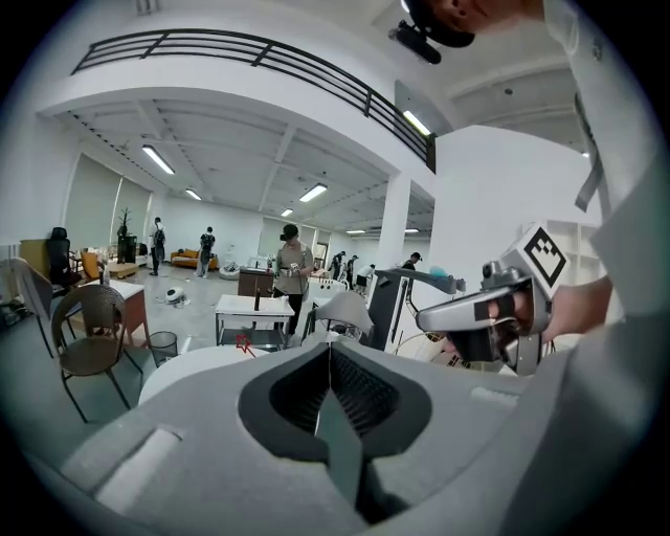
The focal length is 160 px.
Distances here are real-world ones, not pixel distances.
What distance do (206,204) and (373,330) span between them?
611.4cm

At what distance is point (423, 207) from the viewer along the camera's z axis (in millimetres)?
3460

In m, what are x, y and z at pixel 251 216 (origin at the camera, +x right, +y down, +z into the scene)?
(-2.713, -1.661, 4.988)

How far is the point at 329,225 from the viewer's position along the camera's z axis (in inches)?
205.07

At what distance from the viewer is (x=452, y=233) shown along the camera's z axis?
6.830 ft

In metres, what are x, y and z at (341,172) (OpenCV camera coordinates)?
(0.207, -1.711, 2.679)

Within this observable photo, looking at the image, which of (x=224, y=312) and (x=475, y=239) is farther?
(x=475, y=239)

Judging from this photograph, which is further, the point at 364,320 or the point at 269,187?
the point at 269,187

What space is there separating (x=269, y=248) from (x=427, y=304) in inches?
194.54

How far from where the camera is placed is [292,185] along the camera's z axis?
356.0cm

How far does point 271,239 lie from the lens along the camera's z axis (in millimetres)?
5080

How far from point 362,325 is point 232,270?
5214mm

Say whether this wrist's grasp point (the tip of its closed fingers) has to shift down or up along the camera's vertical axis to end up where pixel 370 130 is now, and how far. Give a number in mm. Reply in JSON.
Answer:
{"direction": "up", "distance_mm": 1672}

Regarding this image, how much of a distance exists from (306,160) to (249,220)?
345.5 centimetres

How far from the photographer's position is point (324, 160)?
2386 millimetres

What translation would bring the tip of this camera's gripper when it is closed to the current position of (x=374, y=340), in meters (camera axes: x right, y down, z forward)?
(0.412, 0.684, 1.293)

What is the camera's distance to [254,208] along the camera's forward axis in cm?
485.9

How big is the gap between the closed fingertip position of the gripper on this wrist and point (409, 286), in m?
1.265

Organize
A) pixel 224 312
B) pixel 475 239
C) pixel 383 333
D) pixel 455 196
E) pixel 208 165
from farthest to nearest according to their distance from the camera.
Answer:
pixel 208 165, pixel 455 196, pixel 475 239, pixel 383 333, pixel 224 312

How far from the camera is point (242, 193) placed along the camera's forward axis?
4.181m

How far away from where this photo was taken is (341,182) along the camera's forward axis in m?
3.110

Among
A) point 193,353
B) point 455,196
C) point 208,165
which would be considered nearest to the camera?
point 193,353

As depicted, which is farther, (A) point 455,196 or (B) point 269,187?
(B) point 269,187

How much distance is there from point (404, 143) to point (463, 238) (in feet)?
5.795

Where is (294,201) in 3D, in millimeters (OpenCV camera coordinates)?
(-1121, -1965, 4672)

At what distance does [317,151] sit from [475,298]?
272.6 centimetres

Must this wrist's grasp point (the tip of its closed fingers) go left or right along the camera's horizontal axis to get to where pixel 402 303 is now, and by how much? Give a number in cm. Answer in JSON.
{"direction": "right", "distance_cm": 58.9}
